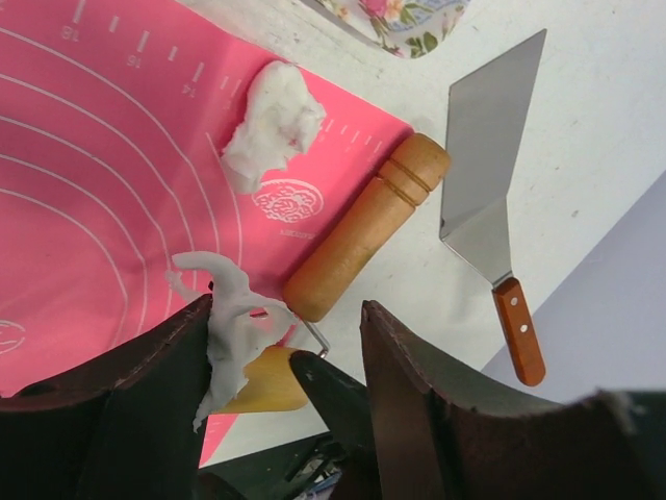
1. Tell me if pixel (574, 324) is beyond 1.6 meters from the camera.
no
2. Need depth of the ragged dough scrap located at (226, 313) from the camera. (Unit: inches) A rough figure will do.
It's roughly 6 inches from the lens.
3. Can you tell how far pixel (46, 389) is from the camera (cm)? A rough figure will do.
I'd estimate 7 centimeters.
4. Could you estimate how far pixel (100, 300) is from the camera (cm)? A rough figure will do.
The depth is 19 centimeters.
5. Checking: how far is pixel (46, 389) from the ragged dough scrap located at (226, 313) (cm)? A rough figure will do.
It comes to 7 centimeters.
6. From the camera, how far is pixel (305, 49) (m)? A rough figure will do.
The camera is 0.17 meters from pixel (305, 49).
